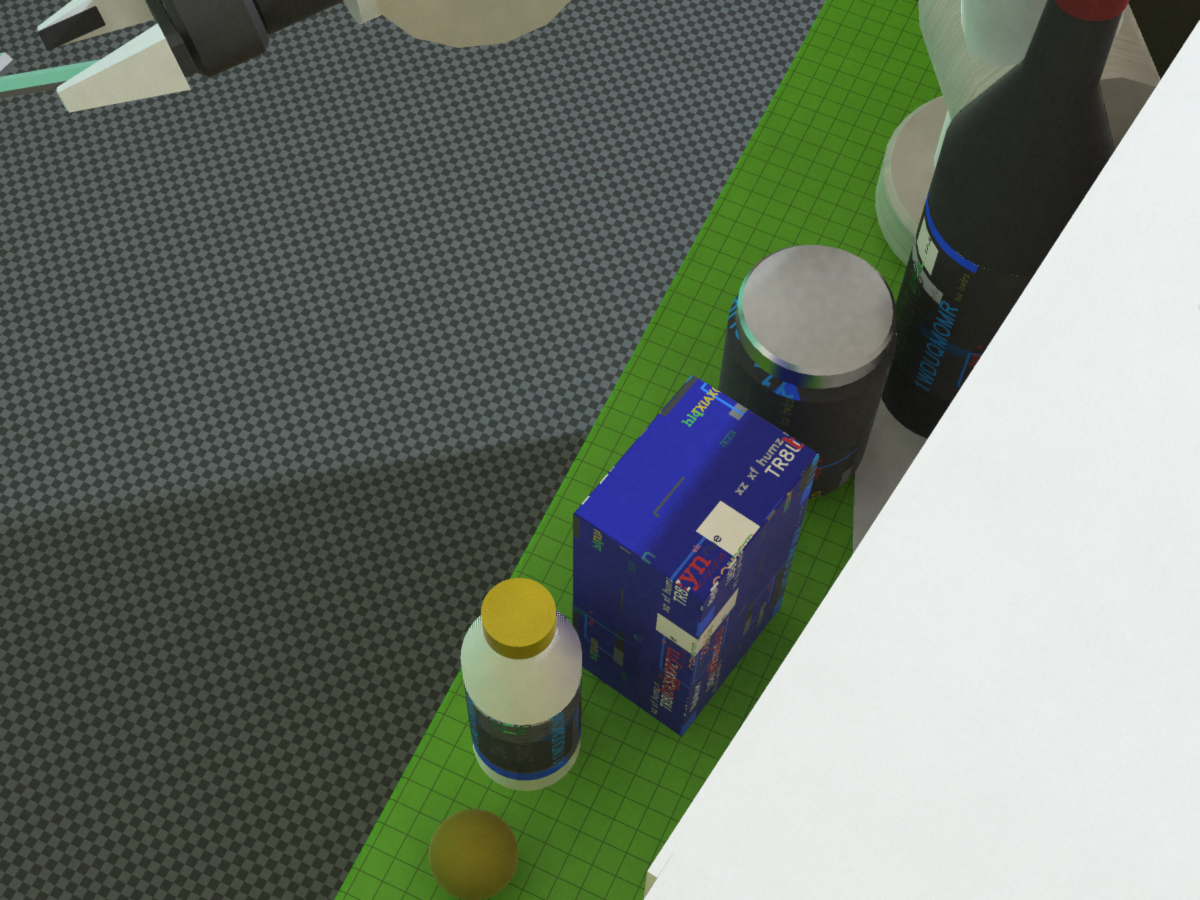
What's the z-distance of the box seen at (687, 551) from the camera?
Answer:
The box seen at (687, 551) has a depth from the camera of 26.8 inches.
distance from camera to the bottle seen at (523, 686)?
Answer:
Seen from the camera, the bottle seen at (523, 686) lies at a depth of 27.3 inches.
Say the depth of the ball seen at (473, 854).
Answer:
The ball seen at (473, 854) lies at roughly 29.0 inches from the camera.
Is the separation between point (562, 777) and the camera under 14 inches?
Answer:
nope
